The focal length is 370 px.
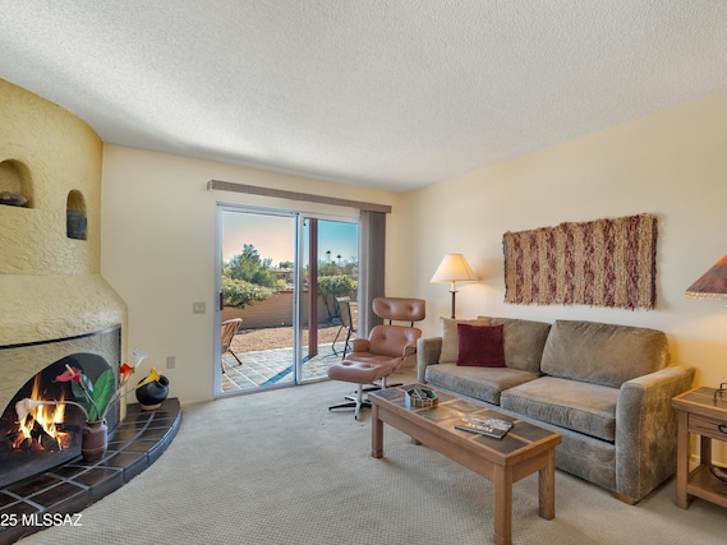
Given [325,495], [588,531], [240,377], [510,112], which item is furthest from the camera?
[240,377]

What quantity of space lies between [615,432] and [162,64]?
11.0 ft

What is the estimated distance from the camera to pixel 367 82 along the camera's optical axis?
91.4 inches

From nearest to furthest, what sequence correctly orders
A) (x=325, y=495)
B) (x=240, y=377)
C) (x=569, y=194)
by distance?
(x=325, y=495), (x=569, y=194), (x=240, y=377)

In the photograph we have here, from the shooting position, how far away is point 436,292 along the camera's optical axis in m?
4.63

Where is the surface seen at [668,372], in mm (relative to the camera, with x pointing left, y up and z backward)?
(-1964, -640, -2285)

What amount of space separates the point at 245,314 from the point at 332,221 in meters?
1.54

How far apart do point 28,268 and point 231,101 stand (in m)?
1.70

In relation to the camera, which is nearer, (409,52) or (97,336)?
(409,52)

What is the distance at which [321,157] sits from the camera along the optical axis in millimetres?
3735

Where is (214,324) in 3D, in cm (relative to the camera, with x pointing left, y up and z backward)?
(155, -54, -392)

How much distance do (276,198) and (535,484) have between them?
11.7 feet

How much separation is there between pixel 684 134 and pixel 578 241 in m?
1.02

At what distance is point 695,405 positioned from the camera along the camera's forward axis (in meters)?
1.93

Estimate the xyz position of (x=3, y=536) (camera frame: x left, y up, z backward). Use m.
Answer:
(1.67, -1.23, -1.79)

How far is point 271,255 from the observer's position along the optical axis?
4.31 meters

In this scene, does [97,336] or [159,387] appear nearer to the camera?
[97,336]

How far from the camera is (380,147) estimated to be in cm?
344

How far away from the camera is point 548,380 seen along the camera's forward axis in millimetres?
2794

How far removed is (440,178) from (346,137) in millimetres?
1646

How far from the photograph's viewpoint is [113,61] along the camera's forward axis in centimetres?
215

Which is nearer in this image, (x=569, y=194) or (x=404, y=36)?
(x=404, y=36)

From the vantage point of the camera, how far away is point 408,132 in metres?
3.09
